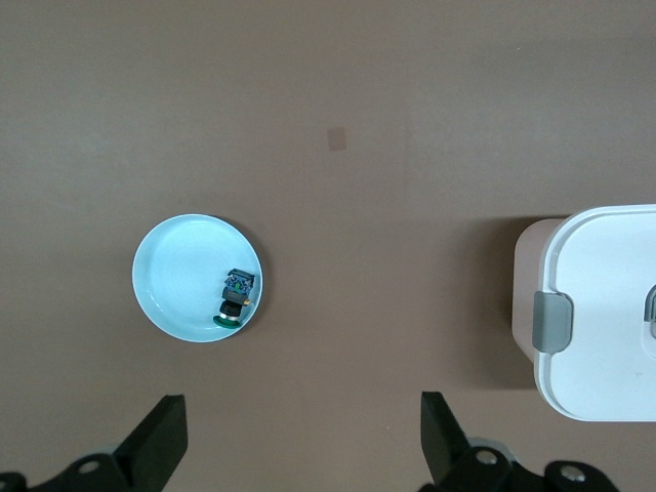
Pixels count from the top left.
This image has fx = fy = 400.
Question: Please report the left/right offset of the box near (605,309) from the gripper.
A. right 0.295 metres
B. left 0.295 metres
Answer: A

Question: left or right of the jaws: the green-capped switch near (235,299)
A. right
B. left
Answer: B

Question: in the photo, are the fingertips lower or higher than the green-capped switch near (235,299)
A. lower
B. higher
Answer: A

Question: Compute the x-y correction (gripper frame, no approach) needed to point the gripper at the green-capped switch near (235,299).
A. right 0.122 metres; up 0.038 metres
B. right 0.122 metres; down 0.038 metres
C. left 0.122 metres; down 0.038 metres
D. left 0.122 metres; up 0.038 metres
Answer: C

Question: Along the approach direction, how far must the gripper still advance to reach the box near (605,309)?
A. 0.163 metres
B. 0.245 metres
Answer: B

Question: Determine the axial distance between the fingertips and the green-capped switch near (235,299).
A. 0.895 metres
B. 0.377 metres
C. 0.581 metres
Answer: B

